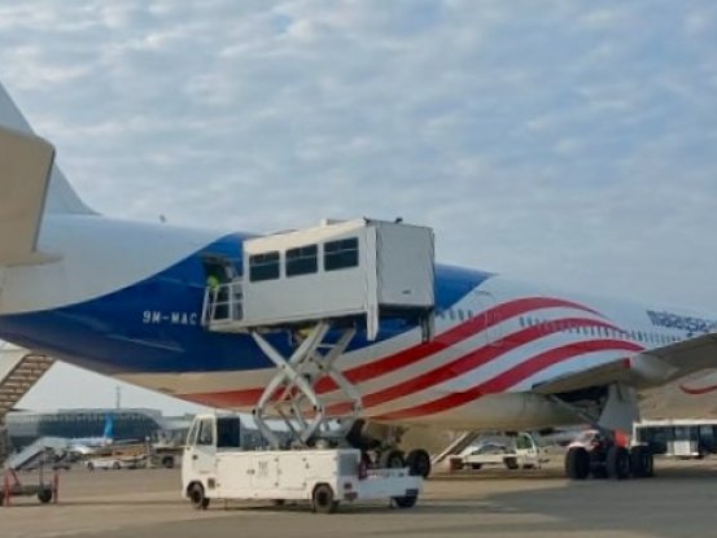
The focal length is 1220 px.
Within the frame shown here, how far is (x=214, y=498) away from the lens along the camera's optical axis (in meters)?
18.7

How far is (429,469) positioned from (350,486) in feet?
36.8

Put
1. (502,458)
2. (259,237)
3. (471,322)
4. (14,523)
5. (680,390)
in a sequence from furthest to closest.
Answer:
(502,458) > (680,390) > (471,322) > (259,237) > (14,523)

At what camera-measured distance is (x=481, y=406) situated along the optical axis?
24.1 meters

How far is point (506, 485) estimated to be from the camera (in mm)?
23754

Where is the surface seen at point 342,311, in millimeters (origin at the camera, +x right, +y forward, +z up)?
(-234, 18286, -642)

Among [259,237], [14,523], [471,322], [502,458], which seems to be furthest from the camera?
[502,458]

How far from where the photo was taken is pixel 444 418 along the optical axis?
24.1 meters

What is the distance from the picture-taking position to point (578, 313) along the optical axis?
27116 millimetres

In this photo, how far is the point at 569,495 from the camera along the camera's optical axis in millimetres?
19866

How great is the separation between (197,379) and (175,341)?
1.15 meters

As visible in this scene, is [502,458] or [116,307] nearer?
[116,307]

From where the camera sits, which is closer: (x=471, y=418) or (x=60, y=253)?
(x=60, y=253)

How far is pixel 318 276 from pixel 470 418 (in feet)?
22.7

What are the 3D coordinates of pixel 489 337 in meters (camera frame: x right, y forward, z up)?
(2.59, 24.28, -1.36)

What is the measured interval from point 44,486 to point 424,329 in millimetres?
7806

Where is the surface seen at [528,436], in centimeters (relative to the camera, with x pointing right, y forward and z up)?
(525, 3798, -518)

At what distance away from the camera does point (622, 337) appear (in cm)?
2802

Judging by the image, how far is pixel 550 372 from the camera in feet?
82.7

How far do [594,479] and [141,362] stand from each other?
412 inches

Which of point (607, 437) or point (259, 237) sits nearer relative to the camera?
point (259, 237)

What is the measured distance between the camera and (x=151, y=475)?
131 ft

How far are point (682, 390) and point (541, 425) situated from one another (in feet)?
16.0
